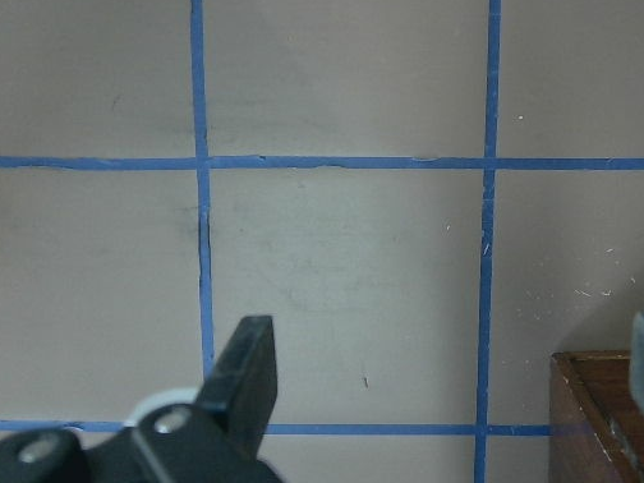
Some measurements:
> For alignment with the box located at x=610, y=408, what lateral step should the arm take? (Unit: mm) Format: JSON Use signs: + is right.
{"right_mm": 127}
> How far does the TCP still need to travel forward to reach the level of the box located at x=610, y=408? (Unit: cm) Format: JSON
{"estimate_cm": 24.1}
